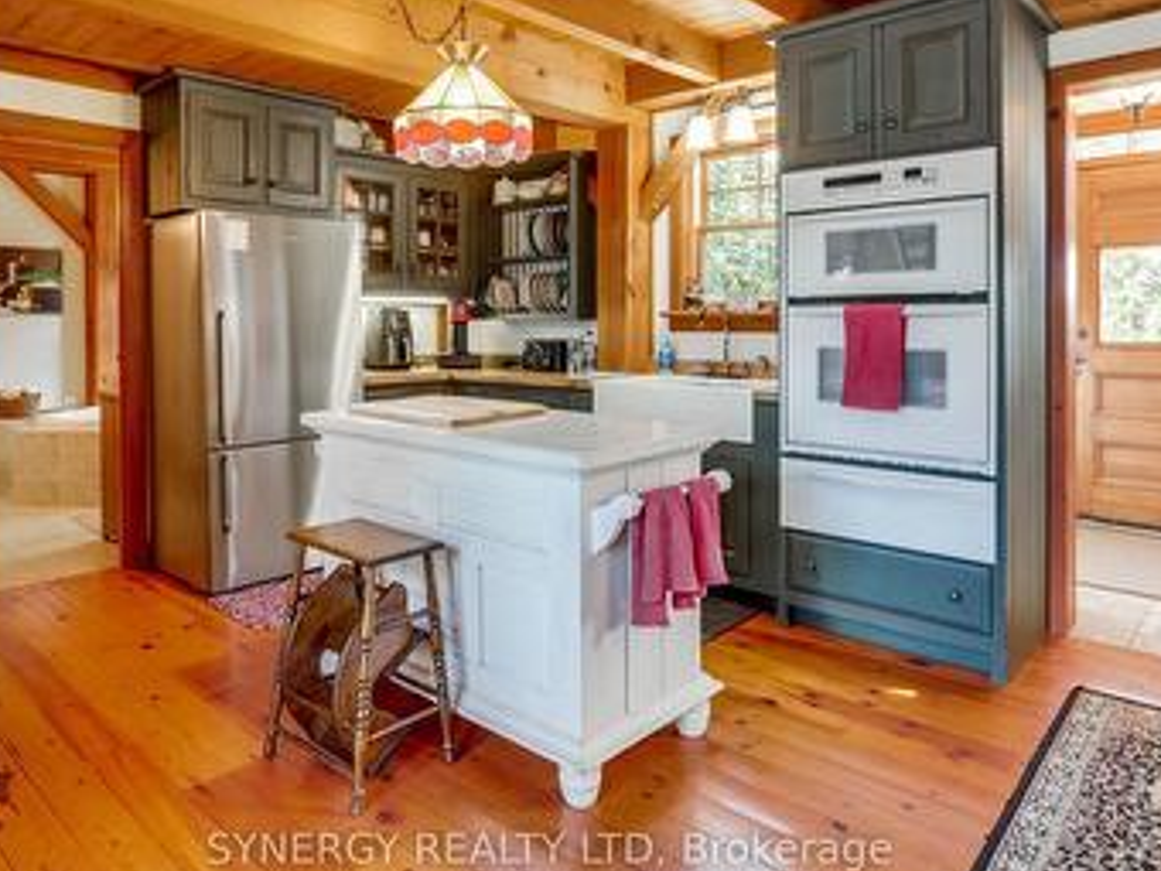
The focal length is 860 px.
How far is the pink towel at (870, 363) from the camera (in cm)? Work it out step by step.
Edge pixels: (875, 303), (872, 411)
Actual size ≈ 38.1 cm
Apparent size = sqrt((875 - 872)^2 + (411 - 303)^2) = 108 px
Depth = focal length * actual size / apparent size = 860 * 38.1 / 108 = 303.4 cm
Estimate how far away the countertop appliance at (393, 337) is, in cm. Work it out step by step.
Edge pixels: (389, 306), (389, 369)
Actual size ≈ 37.9 cm
Apparent size = 369 - 306 = 63 px
Depth = focal length * actual size / apparent size = 860 * 37.9 / 63 = 517.4 cm
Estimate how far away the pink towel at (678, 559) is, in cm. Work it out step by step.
Edge pixels: (668, 485), (668, 623)
Actual size ≈ 35.3 cm
Apparent size = 623 - 485 = 138 px
Depth = focal length * actual size / apparent size = 860 * 35.3 / 138 = 220.0 cm
